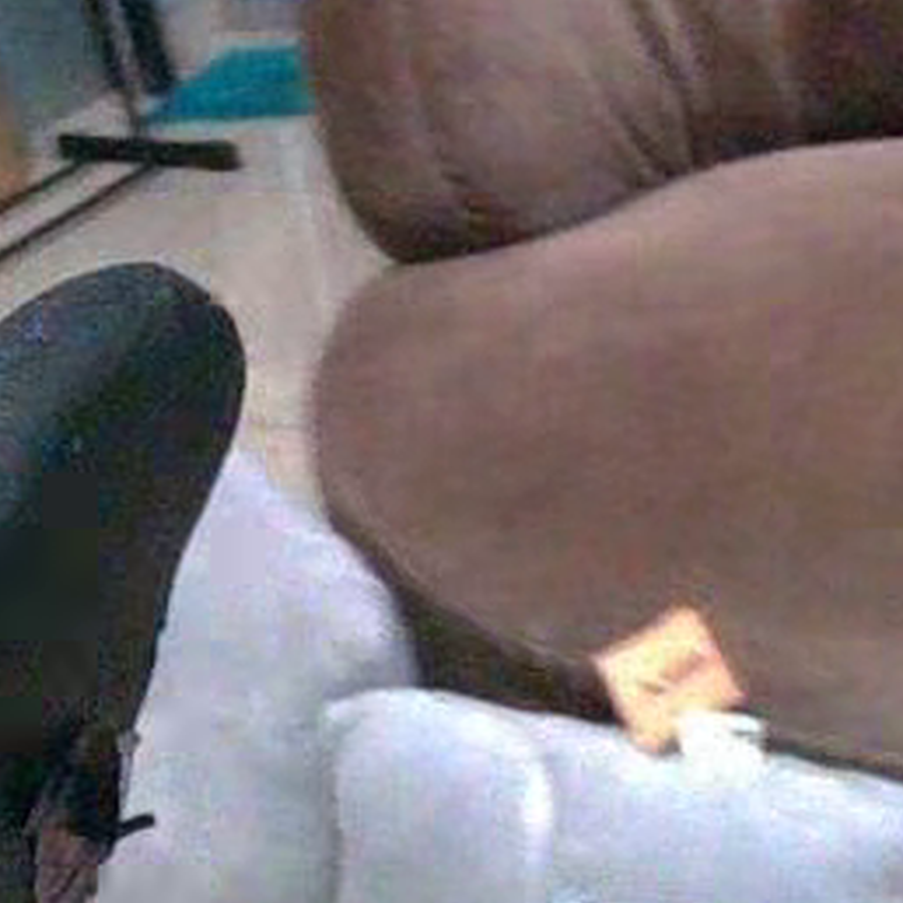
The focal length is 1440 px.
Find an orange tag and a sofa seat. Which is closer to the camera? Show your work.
Orange tag: pixel (666, 670), depth ~ 56.9 cm
Sofa seat: pixel (799, 397), depth ~ 64.9 cm
Depths: 56.9 < 64.9
Closer: orange tag
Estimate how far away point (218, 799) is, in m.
0.646
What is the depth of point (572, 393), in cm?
69.6
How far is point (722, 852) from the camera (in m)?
0.500
